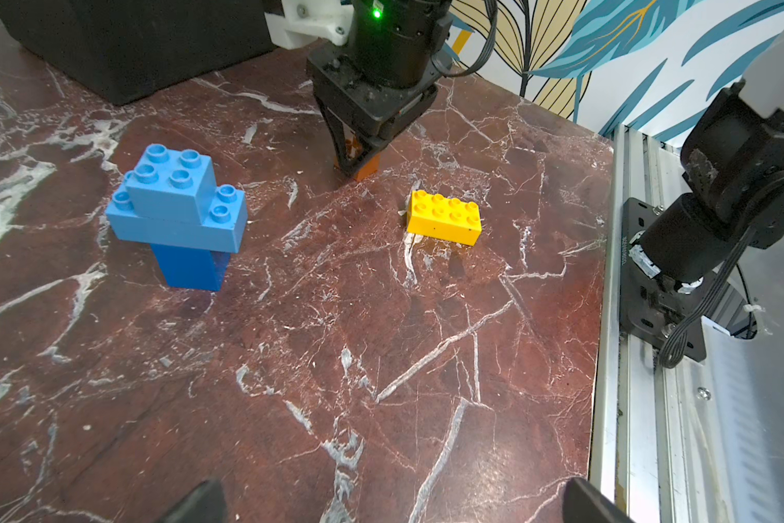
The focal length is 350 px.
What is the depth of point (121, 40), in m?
0.29
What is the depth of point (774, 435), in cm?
26.9
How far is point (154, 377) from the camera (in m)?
0.20
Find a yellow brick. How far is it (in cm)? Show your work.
Position in the image: (441, 218)
Edge pixels: (409, 210), (481, 225)
Size in the image = sqrt((481 - 409)^2 + (225 - 210)^2) = 74 px
Physical size ≈ 6.5 cm
Depth = focal length * physical size / size in the image = 350 * 6.5 / 74 = 30.7 cm
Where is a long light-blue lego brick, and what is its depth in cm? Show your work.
Position in the image: (169, 183)
Edge pixels: (163, 219), (175, 151)
Size in the image = sqrt((175 - 163)^2 + (219 - 151)^2) = 69 px
Physical size ≈ 3.6 cm
Depth = focal length * physical size / size in the image = 350 * 3.6 / 69 = 18.3 cm
